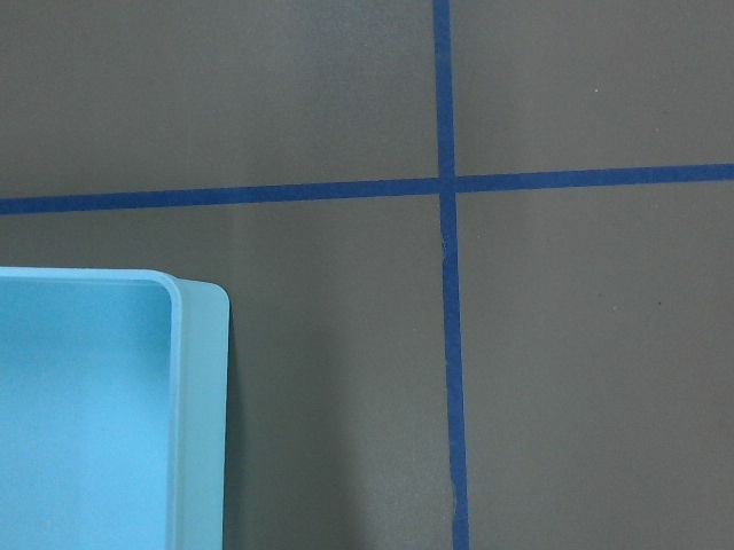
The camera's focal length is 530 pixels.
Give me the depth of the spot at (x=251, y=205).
Its depth is about 0.337 meters.

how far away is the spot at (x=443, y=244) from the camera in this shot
Roughly 0.333 meters.

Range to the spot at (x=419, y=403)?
It's about 0.334 meters away.

